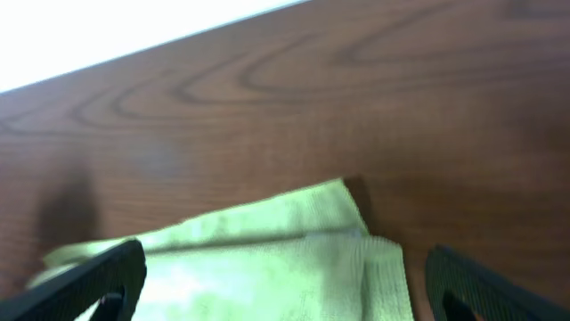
the cloth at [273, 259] distance along gripper axis ... 75 mm.
hand lateral shift for the cloth ... Left by 6 mm.
